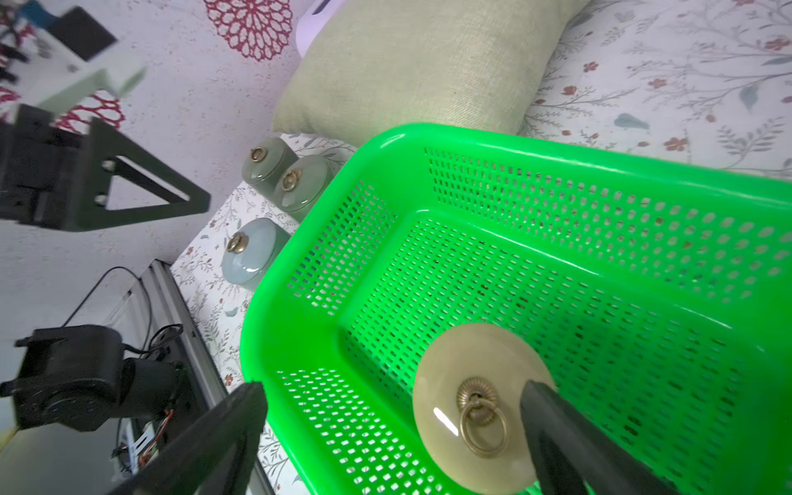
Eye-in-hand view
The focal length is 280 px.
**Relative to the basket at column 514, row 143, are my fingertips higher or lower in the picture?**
Lower

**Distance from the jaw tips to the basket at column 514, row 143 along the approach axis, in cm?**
16.6 centimeters

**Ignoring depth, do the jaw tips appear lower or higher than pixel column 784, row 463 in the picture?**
Higher

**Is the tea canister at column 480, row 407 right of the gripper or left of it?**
Right

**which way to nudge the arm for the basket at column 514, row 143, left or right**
Right

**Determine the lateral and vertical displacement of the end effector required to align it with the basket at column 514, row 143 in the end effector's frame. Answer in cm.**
Right 9.4 centimeters / up 5.6 centimeters

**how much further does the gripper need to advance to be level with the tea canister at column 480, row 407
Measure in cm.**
3.4 centimeters

